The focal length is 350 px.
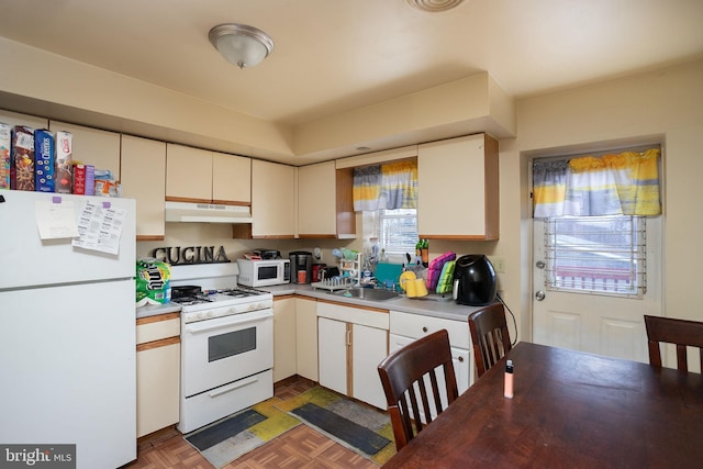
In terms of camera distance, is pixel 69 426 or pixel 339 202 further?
pixel 339 202

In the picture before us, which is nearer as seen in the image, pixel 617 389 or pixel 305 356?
pixel 617 389

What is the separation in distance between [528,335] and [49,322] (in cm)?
297

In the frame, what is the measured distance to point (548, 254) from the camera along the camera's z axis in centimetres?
262

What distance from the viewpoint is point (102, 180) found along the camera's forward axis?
201 cm

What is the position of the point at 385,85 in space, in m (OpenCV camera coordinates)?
(0.22, -0.97, 2.27)

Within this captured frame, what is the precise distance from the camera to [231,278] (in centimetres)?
319

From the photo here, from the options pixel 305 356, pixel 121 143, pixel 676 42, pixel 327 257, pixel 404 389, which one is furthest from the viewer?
pixel 327 257

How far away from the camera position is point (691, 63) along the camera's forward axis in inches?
77.4

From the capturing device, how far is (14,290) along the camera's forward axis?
164cm

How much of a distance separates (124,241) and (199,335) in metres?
0.80

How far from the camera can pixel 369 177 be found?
326 cm

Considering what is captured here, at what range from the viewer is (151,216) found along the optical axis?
2.47 m

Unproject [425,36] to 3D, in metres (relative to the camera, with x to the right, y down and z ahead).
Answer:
(0.37, -0.98, 1.72)

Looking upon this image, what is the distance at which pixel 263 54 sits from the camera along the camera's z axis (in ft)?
5.97

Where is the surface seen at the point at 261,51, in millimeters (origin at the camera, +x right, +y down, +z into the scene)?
(-459, -941, 1792)

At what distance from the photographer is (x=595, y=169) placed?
7.82ft

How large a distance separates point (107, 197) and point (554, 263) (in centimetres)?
298

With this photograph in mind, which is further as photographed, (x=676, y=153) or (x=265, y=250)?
(x=265, y=250)

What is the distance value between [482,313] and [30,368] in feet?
7.07

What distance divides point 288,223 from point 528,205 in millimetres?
2111

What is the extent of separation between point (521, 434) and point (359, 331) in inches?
67.1

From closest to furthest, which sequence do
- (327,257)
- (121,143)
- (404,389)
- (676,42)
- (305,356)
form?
1. (404,389)
2. (676,42)
3. (121,143)
4. (305,356)
5. (327,257)
